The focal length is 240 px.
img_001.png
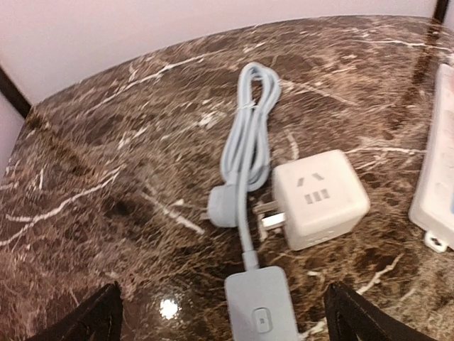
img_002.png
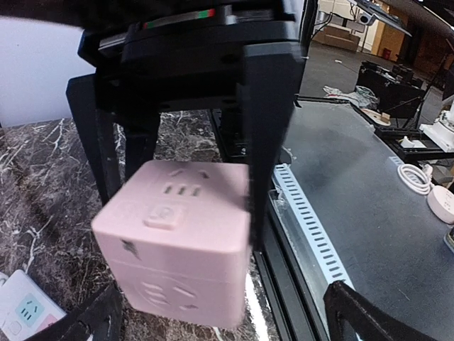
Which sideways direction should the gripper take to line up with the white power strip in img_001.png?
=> Right
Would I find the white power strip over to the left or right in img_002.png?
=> Left
